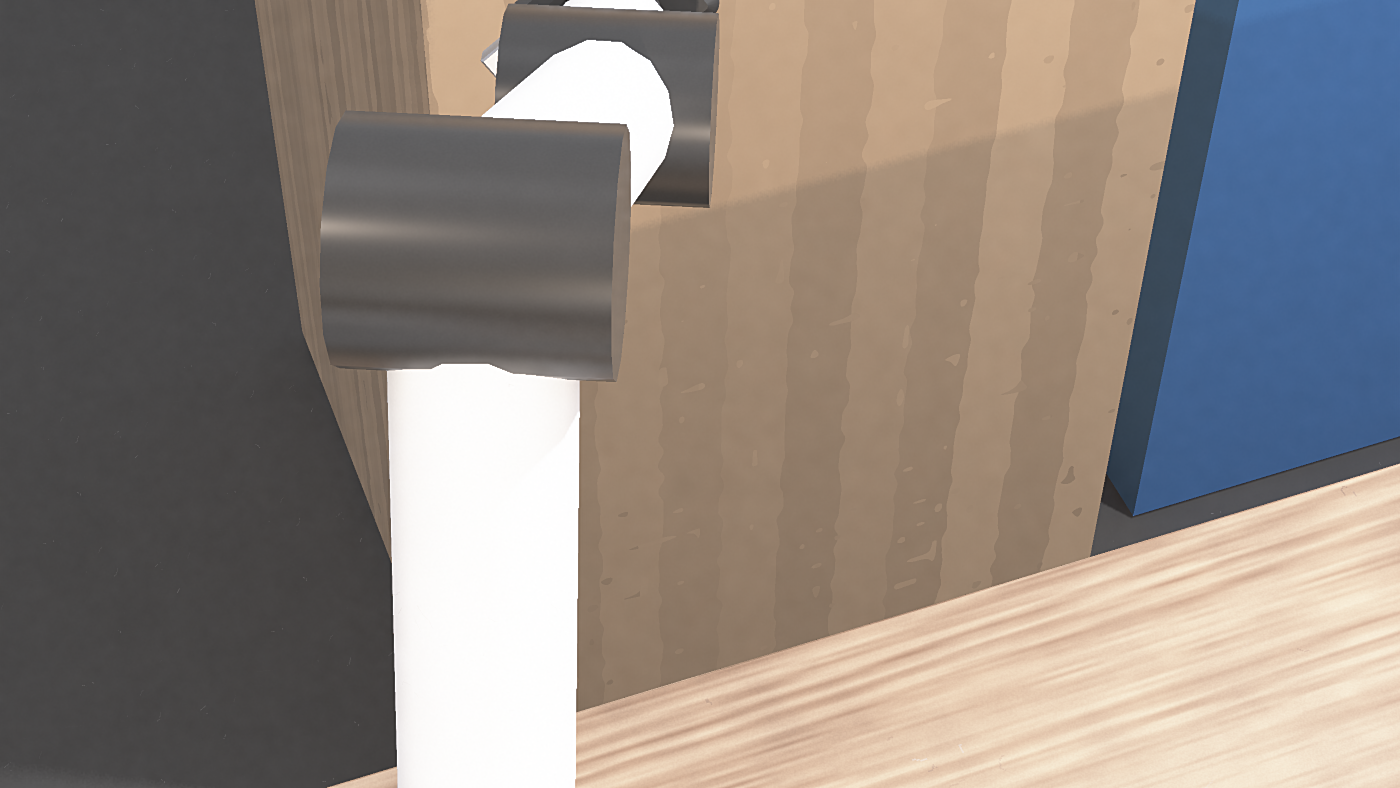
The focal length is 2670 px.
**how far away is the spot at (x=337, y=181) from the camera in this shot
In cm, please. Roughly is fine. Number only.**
71

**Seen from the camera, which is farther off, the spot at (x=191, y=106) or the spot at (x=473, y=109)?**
spot at (x=191, y=106)

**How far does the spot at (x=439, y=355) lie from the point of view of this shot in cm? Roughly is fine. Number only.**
73

